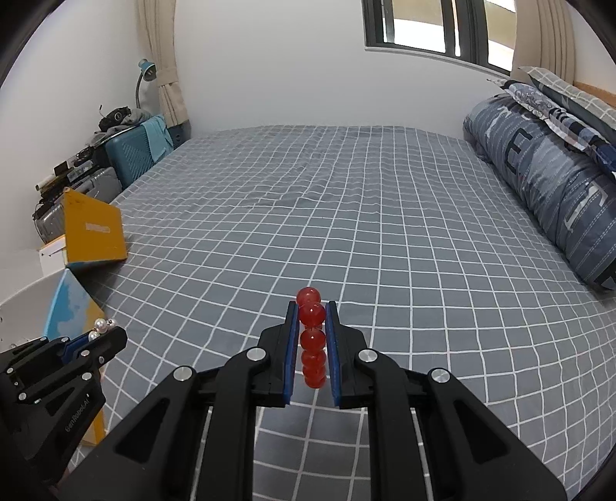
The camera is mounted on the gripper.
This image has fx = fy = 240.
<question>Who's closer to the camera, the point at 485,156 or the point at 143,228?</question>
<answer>The point at 143,228 sits closer.</answer>
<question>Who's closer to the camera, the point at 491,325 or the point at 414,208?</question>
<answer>The point at 491,325 sits closer.</answer>
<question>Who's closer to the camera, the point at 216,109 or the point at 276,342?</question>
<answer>The point at 276,342 sits closer.</answer>
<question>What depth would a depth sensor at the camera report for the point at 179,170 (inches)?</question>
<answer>The camera is 31.9in from the point at 179,170.</answer>
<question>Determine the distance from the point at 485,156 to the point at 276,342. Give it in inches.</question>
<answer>Around 40.3in, point to point.</answer>
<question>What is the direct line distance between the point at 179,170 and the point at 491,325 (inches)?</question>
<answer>The distance is about 41.8in.</answer>
